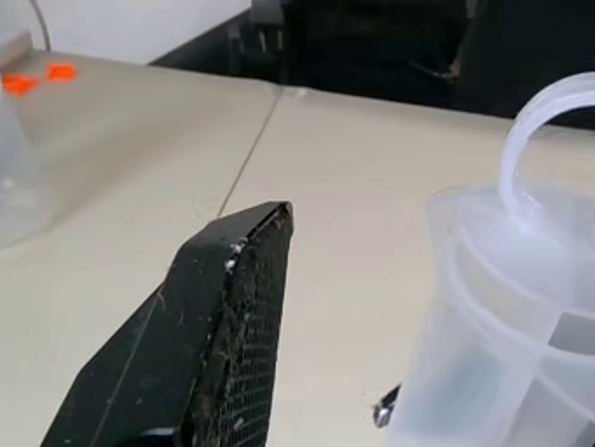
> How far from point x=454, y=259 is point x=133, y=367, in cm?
6.2 cm
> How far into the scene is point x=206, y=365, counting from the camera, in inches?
2.6 in
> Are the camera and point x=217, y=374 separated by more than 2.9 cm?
yes
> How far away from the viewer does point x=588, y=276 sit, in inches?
4.4 in
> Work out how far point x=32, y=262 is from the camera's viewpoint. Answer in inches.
17.8 in
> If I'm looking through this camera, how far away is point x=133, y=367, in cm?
6.8 cm
